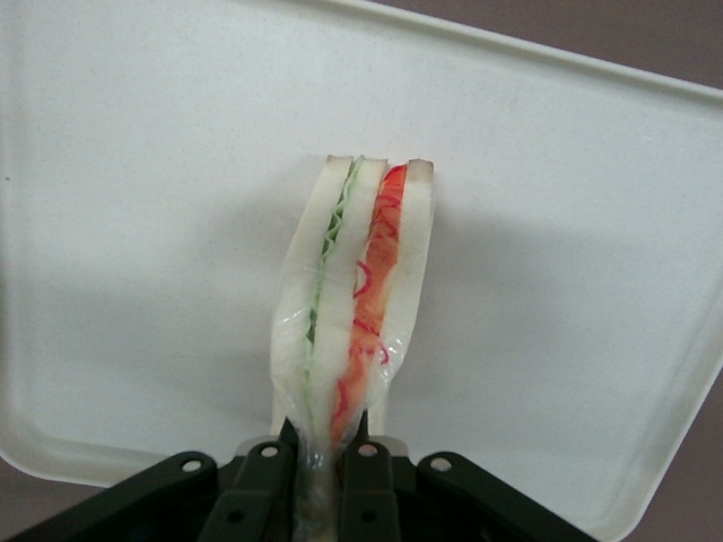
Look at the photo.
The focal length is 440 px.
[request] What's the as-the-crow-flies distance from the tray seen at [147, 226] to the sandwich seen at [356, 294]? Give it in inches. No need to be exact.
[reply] 5 in
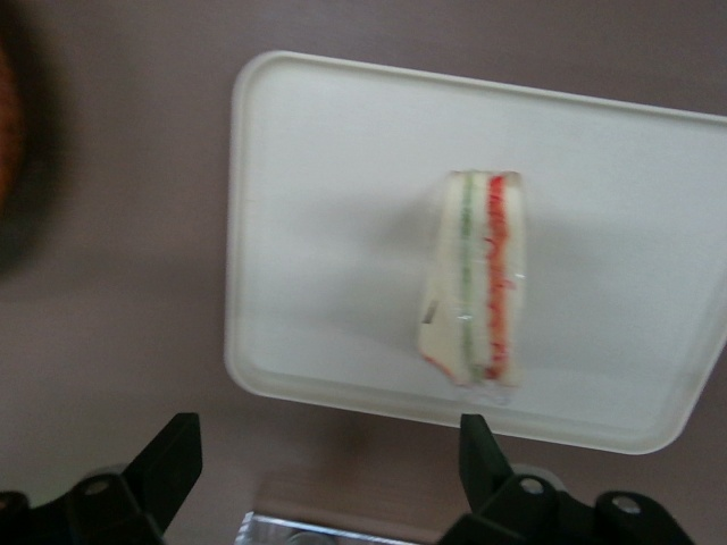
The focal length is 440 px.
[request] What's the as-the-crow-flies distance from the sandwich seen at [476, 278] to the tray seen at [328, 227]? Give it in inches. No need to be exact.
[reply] 5 in
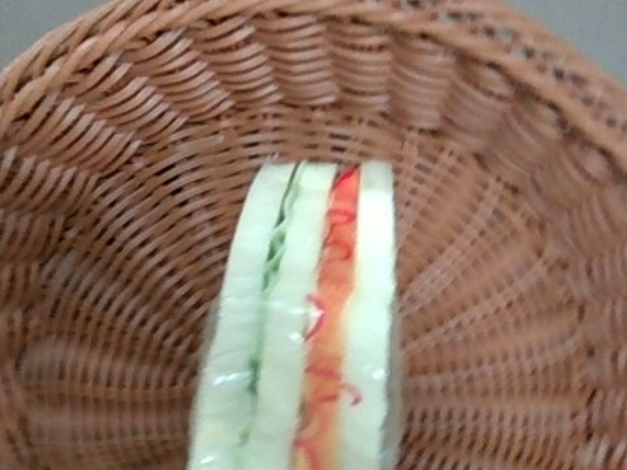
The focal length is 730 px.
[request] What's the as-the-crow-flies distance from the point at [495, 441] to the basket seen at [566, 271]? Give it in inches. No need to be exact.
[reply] 3 in
